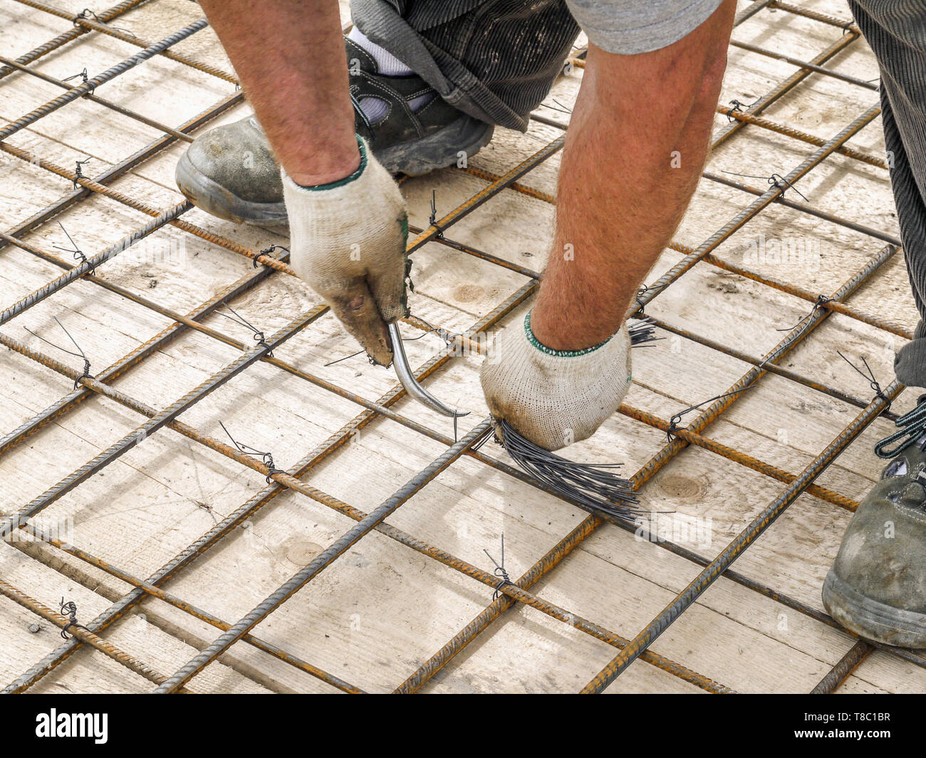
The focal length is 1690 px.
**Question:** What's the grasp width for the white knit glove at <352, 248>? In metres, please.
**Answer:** 0.090 m

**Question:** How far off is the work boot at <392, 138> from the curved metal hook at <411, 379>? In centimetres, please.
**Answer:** 32.2 cm

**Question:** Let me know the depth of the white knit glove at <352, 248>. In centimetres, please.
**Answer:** 128.2 cm

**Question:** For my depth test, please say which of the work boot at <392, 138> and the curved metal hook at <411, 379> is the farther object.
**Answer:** the work boot

